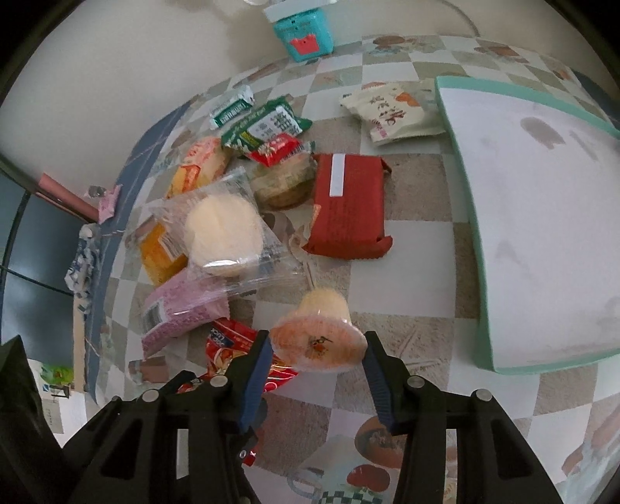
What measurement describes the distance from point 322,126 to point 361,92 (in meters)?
0.055

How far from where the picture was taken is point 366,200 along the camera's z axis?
5.13 inches

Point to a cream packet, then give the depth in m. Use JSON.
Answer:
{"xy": [391, 113], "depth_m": 0.153}

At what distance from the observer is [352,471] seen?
0.357ft

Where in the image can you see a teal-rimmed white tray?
(543, 216)

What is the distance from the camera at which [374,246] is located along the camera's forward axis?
0.423 feet

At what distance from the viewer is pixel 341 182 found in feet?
0.449

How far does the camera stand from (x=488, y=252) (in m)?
0.117

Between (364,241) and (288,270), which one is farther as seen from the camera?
(288,270)

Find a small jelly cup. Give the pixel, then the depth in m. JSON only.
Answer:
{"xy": [319, 333], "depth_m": 0.108}

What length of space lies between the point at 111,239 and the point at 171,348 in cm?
32.3

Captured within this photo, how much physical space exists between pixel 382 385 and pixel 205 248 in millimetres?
120

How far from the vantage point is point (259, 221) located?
0.145 metres

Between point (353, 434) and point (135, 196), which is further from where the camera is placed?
point (135, 196)

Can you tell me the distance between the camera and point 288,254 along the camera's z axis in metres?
0.169

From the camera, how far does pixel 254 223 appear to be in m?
0.142

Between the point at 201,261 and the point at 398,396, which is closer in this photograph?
the point at 398,396

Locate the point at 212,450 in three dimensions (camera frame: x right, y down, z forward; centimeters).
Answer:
(-2.6, 4.6, 4.5)

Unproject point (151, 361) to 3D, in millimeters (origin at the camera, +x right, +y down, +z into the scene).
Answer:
(-171, 93, 196)

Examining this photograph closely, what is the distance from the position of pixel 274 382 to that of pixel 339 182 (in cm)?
12.8
